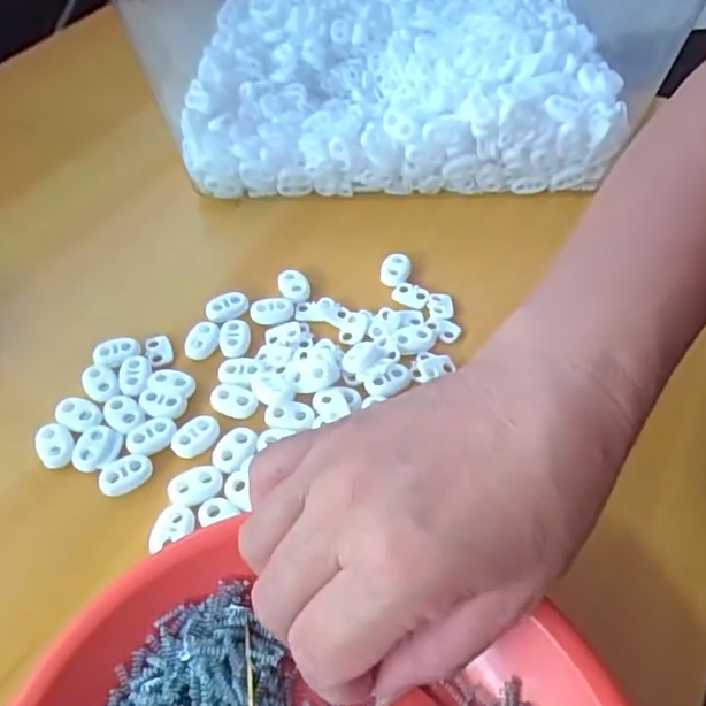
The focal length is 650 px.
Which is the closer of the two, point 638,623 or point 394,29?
point 638,623

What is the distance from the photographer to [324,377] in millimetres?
297

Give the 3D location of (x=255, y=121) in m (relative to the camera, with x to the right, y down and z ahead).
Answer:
(-0.061, -0.146, 0.409)

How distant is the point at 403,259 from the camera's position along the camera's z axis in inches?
13.88

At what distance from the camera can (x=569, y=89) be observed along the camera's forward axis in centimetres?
38.3

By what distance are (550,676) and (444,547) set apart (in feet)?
0.26

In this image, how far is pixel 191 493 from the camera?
0.27m

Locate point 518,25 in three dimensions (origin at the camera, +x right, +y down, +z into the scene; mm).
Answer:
(111, -220, 438)

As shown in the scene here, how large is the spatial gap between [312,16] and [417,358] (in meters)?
0.31

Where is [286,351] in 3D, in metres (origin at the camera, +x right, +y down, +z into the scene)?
(-0.032, -0.001, 0.315)

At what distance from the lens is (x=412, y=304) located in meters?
0.34

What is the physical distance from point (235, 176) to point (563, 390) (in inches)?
10.23

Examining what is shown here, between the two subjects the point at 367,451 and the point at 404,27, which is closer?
the point at 367,451

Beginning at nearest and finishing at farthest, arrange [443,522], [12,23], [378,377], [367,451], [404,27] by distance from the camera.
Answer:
[443,522]
[367,451]
[378,377]
[404,27]
[12,23]

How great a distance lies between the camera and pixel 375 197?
398 millimetres

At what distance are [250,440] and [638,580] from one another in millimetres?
162

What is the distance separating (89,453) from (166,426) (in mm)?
34

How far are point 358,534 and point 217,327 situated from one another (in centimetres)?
17.9

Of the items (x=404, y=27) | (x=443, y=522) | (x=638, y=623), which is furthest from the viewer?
(x=404, y=27)

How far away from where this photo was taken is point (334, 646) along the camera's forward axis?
0.577 feet

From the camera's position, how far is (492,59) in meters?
0.41

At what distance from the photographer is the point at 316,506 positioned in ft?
0.62
